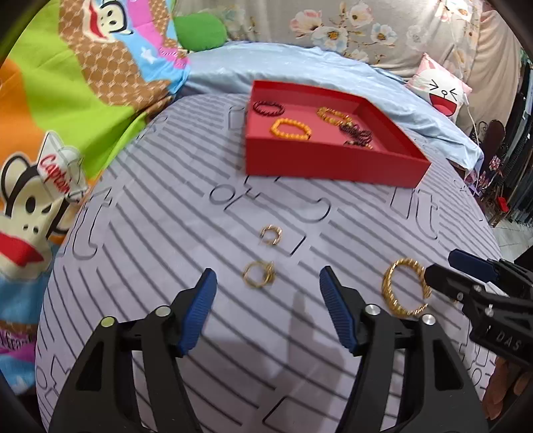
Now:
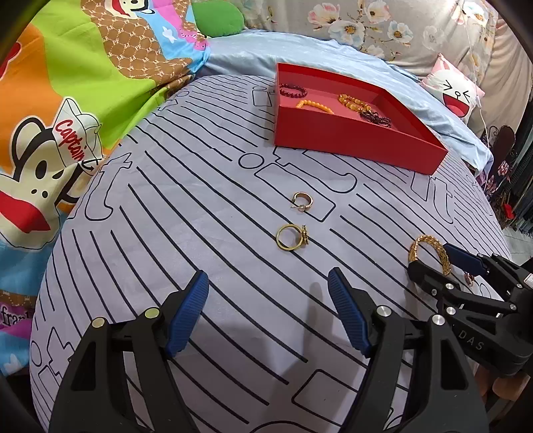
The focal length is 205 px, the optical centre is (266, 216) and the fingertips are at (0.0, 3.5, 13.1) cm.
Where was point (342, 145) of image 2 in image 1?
[316, 169]
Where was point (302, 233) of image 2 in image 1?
[268, 271]
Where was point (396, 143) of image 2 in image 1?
[373, 162]
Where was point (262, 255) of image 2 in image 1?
[231, 292]
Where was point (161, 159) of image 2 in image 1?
[138, 195]
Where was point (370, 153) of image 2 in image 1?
[346, 174]
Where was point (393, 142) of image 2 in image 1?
[370, 162]
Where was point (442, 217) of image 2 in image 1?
[424, 234]
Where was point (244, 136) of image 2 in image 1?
[217, 165]
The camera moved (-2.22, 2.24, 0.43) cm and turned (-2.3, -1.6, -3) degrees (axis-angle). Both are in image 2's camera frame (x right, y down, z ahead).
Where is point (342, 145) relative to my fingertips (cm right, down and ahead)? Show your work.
In image 1: (316, 169)
Lens distortion: too large to triangulate
Depth ~ 20.7 cm
Right of the camera ~ 8.4 cm
Down from the camera ~ -7.9 cm
From the fingertips = (right, down, depth) - fingertips = (8.4, -7.9, 20.7) - (0.0, 3.5, 13.1) = (8.4, -11.4, 7.6) cm
Would the fingertips close on that exact spot? no
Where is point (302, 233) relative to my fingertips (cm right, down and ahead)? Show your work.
In image 1: (268, 271)
Lens distortion: small
Corrected for the turn = (268, 271) rotated by (2.3, 1.6, 3) degrees = (271, 262)
Shift in x = 271 - 302 = -31 px
Pixels from centre = 271 - 266 = 5 px
Depth = (focal length * move right - pixels from centre * move ahead) / shift = (205 * (-2.22) - 5 * 0.43) / (-31) = (-455.1 - 2.15) / (-31) = -457.25 / (-31) = 14.8 cm
Right of the camera = (x - centre x) * depth / focal length = (302 - 266) * 14.8 / 205 = 2.6 cm
Down from the camera = (y - centre y) * depth / focal length = (233 - 216) * 14.8 / 205 = 1.2 cm
From the fingertips = (right, down, depth) - fingertips = (2.6, 1.2, 14.8) - (0.0, 3.5, 13.1) = (2.6, -2.3, 1.7) cm
Would the fingertips close on that exact spot? no
